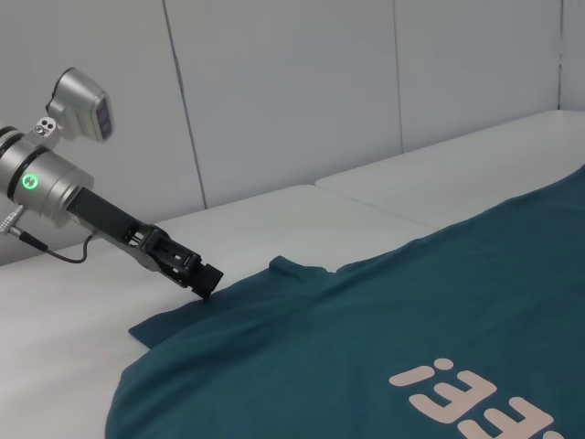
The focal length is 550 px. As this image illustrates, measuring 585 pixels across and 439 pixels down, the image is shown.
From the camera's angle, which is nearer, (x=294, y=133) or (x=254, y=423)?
(x=254, y=423)

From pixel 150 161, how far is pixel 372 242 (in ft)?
1.264

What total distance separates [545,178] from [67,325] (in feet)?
2.092

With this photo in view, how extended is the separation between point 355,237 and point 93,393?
0.352 metres

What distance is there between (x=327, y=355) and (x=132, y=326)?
0.214 metres

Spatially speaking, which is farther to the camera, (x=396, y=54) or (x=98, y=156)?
(x=396, y=54)

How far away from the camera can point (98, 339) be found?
0.533 meters

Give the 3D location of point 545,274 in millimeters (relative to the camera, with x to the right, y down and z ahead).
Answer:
(227, 49, 514)

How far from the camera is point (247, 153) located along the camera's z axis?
91.3 cm

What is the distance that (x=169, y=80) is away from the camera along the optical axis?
0.826m

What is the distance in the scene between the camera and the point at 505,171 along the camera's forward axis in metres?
0.840

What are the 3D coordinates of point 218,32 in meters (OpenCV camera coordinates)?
(-0.119, -0.283, 0.836)

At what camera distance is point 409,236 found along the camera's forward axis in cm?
66.1

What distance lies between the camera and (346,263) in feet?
2.006

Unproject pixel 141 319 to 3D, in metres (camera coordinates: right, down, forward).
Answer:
(-0.158, 0.099, 0.561)

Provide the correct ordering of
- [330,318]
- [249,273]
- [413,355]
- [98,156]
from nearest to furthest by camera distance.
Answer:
[413,355]
[330,318]
[249,273]
[98,156]

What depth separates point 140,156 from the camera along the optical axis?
2.760ft

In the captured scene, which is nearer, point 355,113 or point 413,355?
point 413,355

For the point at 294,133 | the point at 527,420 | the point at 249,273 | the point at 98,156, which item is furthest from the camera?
the point at 294,133

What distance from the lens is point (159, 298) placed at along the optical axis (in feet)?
1.972

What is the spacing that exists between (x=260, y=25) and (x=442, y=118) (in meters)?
0.410

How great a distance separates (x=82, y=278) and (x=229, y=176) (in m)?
0.309

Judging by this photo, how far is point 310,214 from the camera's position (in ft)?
2.593
